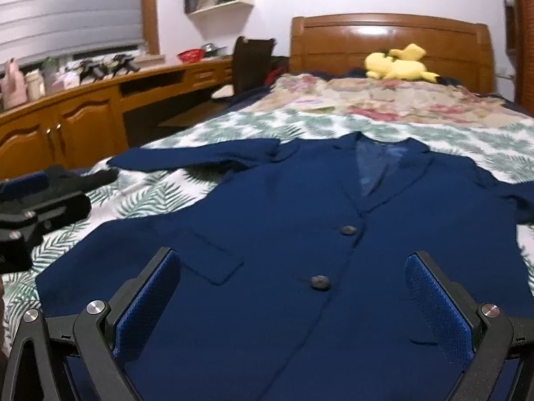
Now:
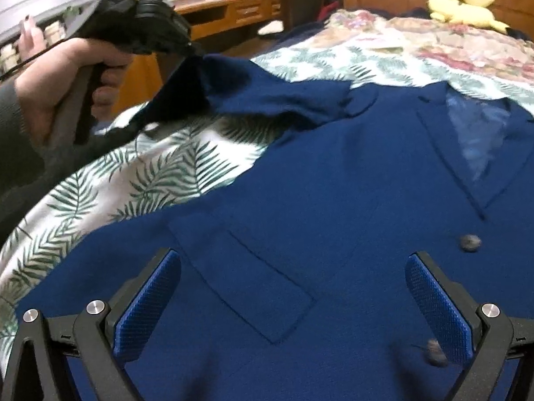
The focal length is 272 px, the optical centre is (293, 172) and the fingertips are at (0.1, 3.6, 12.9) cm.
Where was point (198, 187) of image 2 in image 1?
[168, 211]
